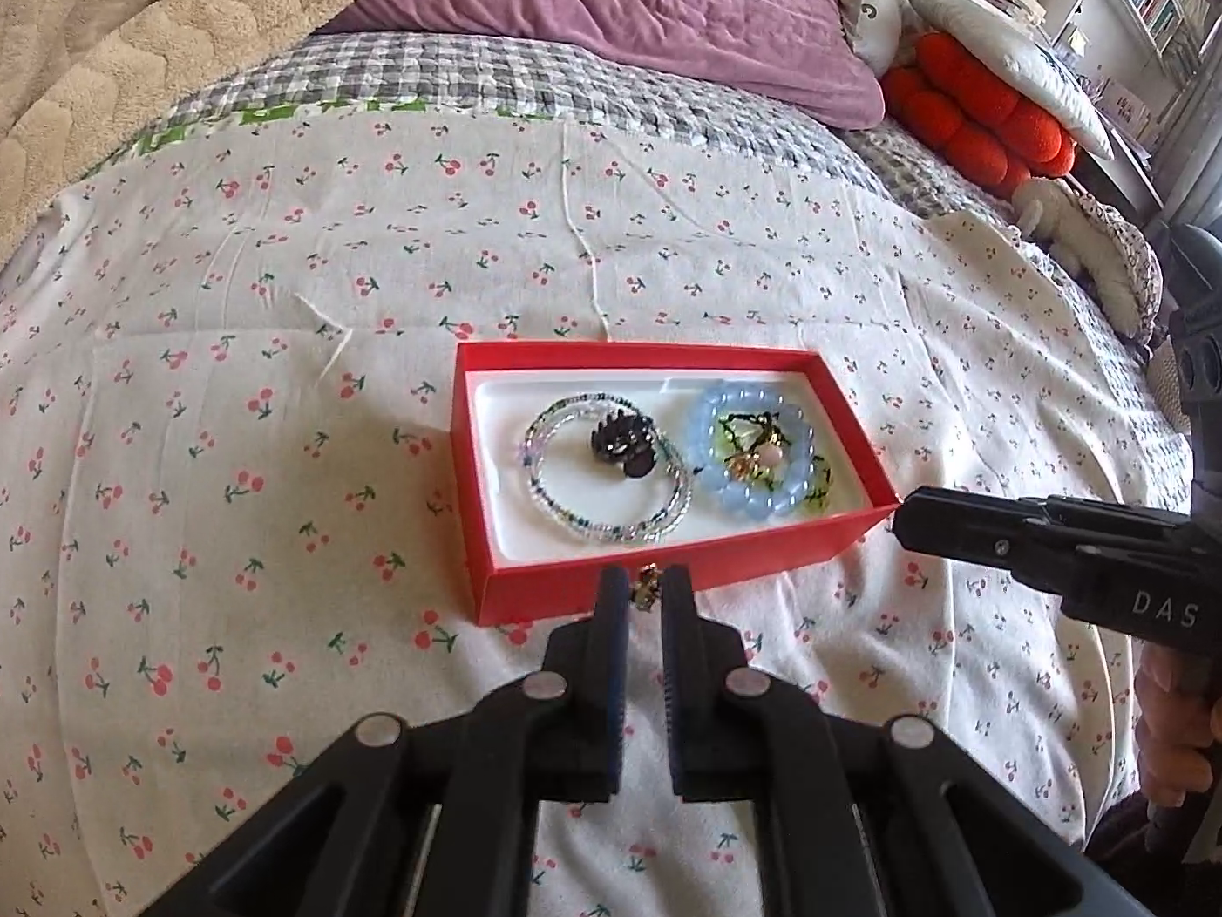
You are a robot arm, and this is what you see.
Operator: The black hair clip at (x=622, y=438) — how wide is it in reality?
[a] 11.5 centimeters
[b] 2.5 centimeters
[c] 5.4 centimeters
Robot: b
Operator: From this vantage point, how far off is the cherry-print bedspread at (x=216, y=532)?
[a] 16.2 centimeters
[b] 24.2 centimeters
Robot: a
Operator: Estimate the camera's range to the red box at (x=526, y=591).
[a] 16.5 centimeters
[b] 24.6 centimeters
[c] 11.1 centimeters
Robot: a
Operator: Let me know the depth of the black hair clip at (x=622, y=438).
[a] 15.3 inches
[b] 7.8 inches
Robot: b
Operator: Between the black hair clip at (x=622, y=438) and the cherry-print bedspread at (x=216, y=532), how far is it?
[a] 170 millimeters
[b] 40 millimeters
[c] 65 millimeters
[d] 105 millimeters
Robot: a
